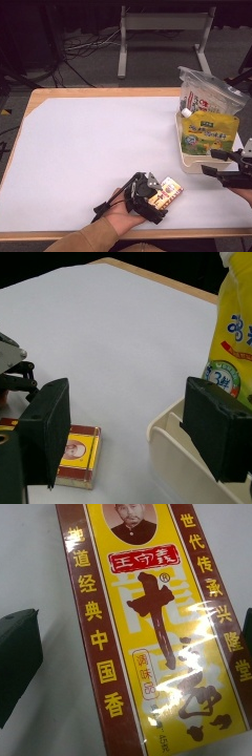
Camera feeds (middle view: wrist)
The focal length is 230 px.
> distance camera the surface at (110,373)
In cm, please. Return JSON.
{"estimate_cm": 33.3}
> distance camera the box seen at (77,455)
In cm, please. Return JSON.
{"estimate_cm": 22.0}
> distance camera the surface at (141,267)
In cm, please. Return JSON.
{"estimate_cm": 156.9}
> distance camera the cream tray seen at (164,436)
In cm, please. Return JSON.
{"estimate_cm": 16.7}
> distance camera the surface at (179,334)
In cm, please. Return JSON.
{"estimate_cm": 40.0}
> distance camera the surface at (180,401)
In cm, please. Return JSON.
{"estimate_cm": 23.0}
